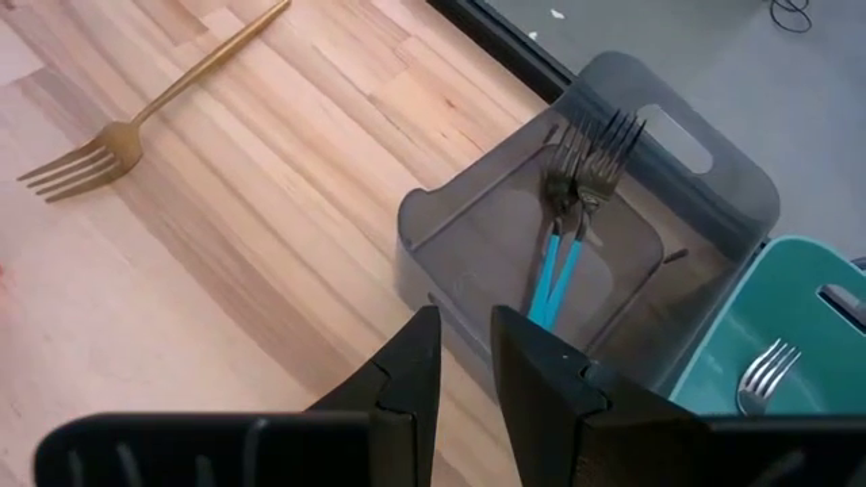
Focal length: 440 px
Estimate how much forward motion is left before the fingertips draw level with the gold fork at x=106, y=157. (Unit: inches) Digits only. 6.3
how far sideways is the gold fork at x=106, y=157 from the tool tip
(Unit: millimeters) 199 to the left
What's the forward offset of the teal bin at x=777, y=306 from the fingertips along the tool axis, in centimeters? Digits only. 15.7
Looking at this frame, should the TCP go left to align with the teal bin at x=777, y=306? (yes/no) no
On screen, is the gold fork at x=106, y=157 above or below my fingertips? above
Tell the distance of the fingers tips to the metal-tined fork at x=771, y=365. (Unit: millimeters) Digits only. 288
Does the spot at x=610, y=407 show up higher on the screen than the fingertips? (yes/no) no
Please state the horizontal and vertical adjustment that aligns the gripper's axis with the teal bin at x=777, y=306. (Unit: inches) 8.5 to the right, 3.2 down
